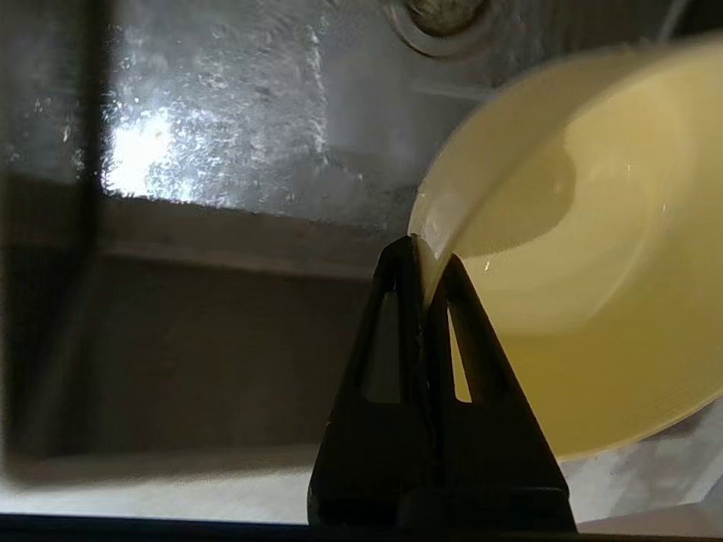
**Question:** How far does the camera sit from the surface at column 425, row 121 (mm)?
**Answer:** 447 mm.

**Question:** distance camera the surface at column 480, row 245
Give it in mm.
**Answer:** 164 mm.

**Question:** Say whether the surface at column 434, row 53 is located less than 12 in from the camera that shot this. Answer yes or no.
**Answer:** No.

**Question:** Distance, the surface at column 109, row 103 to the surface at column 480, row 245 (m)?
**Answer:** 0.309 m.

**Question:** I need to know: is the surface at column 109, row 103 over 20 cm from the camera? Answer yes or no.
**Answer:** Yes.

